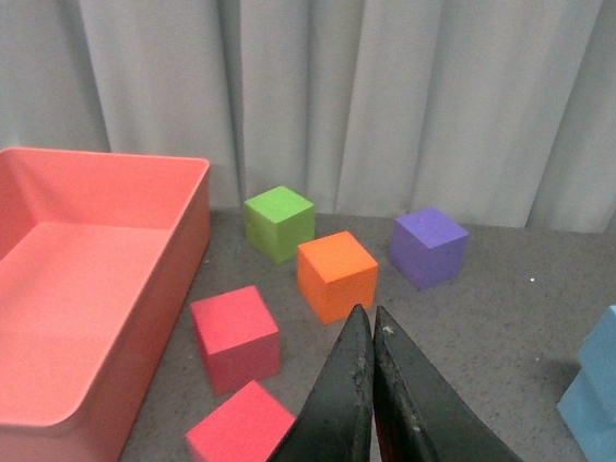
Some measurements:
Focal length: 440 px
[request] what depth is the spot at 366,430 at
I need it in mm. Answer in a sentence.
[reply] I'd estimate 64 mm.
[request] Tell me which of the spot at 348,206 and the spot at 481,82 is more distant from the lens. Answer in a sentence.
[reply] The spot at 348,206 is deeper.
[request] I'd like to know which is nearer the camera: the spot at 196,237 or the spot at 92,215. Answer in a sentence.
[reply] That's the spot at 196,237.
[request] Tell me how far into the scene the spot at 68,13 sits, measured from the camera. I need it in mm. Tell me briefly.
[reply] 516 mm.
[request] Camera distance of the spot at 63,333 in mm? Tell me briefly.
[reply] Looks like 428 mm.
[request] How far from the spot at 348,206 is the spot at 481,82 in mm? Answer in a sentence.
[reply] I'd say 224 mm.
